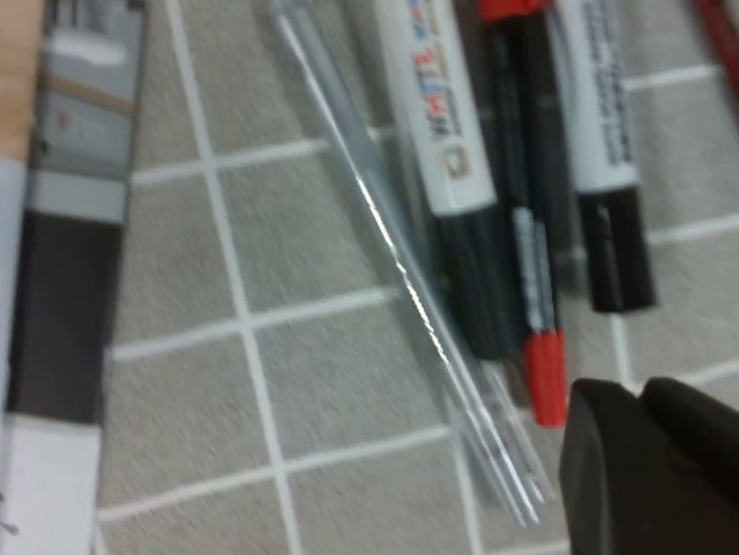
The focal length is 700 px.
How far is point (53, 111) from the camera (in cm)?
16.0
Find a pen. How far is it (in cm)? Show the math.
Pixel: (581, 26)
Opposite edges: (570, 159), (632, 150)
Size in pixels = √((632 − 570)² + (159 − 150)²) = 63 px
Actual size ≈ 1.4 cm
Distance from the camera = focal length × actual size / size in pixels = 700 × 1.4 / 63 = 15.6 cm
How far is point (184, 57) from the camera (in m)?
0.164
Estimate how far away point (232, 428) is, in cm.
17.8
